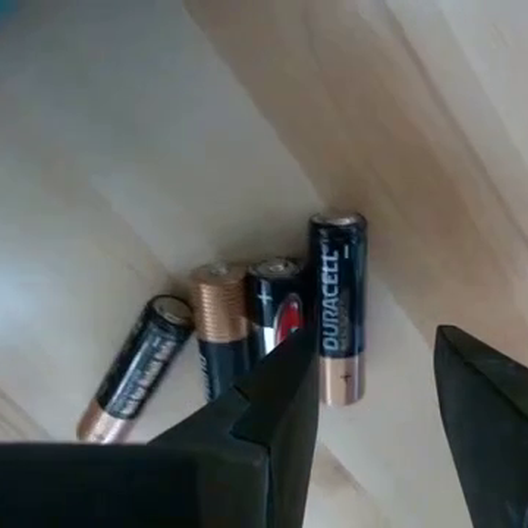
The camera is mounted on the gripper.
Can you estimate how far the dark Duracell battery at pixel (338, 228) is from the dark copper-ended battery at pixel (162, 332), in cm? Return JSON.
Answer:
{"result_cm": 5.1}
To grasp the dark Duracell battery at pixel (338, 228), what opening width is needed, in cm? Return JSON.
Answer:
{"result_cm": 1.2}
